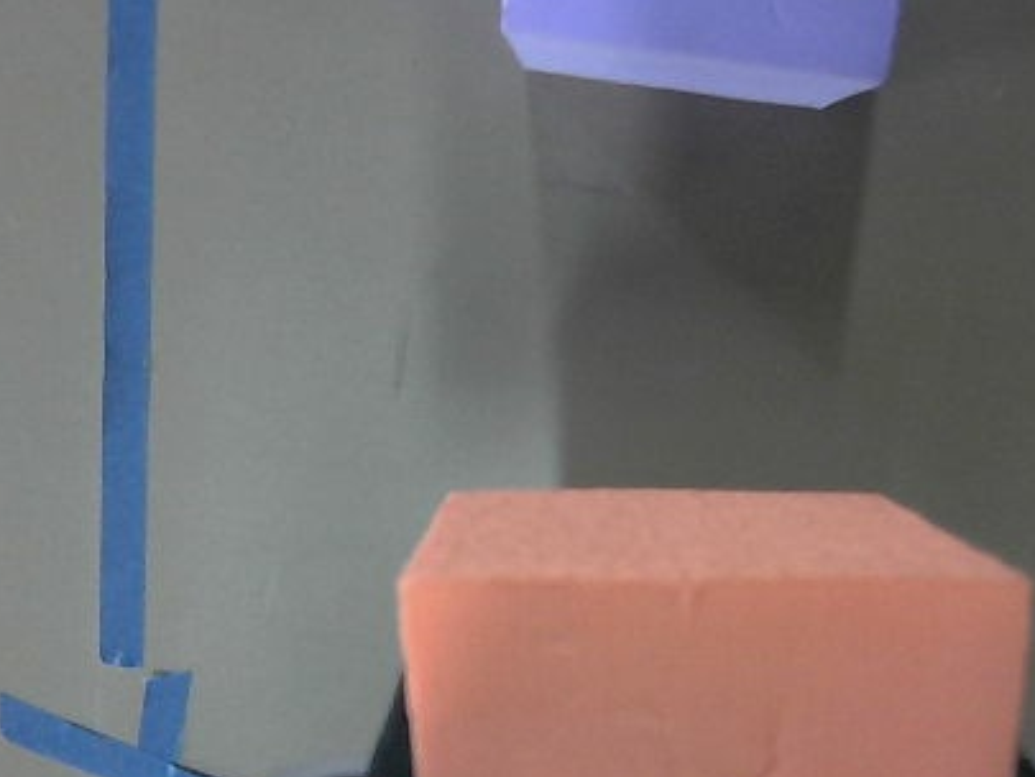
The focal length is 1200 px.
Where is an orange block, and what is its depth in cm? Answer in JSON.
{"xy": [716, 719], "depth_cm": 10.7}
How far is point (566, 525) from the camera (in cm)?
13.9
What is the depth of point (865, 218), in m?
0.247
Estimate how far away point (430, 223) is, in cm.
24.9
